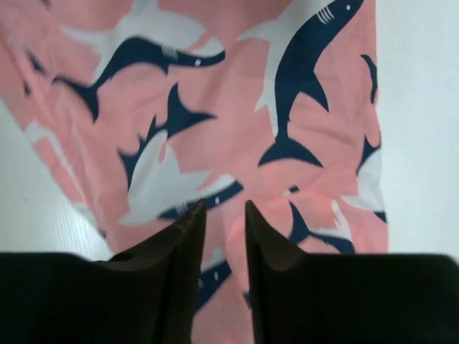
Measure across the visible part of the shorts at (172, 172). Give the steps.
Actual size ~ 31.0 cm
Edges: (51, 172), (380, 172)
Apparent size = 380 - 51 = 329 px
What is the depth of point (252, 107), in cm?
24.0
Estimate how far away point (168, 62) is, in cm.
23.8
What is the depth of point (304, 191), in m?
0.262
